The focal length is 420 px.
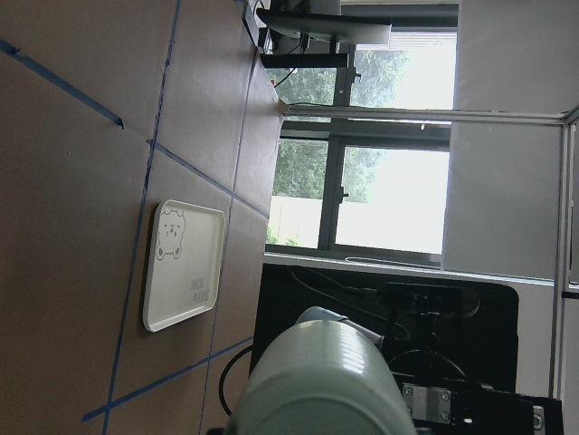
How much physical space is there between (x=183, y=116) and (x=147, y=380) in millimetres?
457

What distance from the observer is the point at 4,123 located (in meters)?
0.393

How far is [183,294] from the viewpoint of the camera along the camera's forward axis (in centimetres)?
81.4

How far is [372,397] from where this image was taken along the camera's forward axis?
0.425 feet

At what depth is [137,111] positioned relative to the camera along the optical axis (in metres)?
0.609

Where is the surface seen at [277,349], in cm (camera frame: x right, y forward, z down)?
(-0.5, 15.8, 4.9)

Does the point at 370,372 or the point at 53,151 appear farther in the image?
the point at 53,151

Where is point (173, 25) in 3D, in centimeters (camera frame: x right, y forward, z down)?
(-19.0, 68.7, -31.7)

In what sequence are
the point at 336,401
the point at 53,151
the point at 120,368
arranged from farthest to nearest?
the point at 120,368 > the point at 53,151 > the point at 336,401

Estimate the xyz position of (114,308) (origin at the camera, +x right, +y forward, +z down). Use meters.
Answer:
(-0.247, 0.592, 0.124)

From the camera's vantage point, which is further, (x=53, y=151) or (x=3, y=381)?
(x=53, y=151)

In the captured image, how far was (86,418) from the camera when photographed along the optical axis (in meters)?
0.551

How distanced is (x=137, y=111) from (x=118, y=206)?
0.142 metres

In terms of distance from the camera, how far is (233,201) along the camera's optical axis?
3.493ft

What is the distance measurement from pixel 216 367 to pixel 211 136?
0.562 m

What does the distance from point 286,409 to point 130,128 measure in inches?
21.66

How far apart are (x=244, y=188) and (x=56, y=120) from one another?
69.7cm

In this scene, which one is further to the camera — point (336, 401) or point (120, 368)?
point (120, 368)

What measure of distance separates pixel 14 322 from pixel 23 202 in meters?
0.121

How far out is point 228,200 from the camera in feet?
3.341

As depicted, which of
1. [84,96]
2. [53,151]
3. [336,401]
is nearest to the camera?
[336,401]

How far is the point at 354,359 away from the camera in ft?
0.482

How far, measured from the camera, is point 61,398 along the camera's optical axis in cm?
50.2
